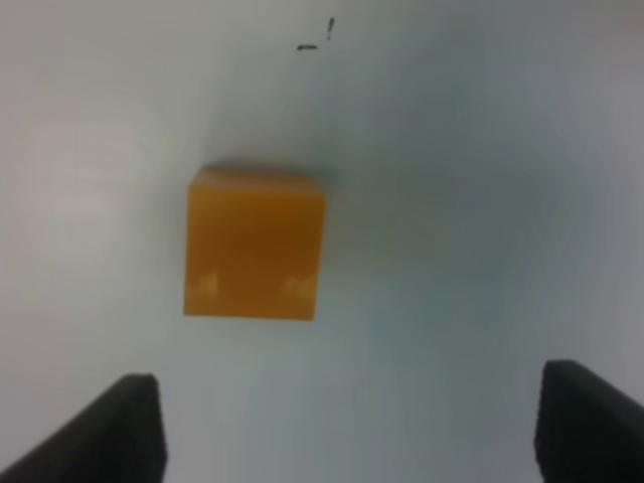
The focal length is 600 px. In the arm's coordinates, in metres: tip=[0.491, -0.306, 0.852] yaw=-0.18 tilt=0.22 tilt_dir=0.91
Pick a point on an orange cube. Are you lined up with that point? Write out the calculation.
Orange cube: at (254, 245)
Going straight down, the gripper lands at: (313, 307)
Offset right in the picture ≈ -0.017 m
Offset up in the picture ≈ 0.019 m
Picture right, in the arm's axes = (cos(yaw), sin(yaw)) = (cos(-0.18), sin(-0.18)) = (0.984, -0.179)
Picture up, in the arm's axes = (-sin(yaw), cos(yaw)) = (0.179, 0.984)
Move = offset right · picture right + offset up · picture up = -0.017 · (0.984, -0.179) + 0.019 · (0.179, 0.984) = (-0.013, 0.022) m
Target = tip + move = (0.491, -0.306) + (-0.013, 0.022) = (0.478, -0.284) m
Distance to move = √((-0.013)² + 0.022²) = 0.026 m
Lined up (within 0.02 m)? 0.026 ≥ 0.02, so no
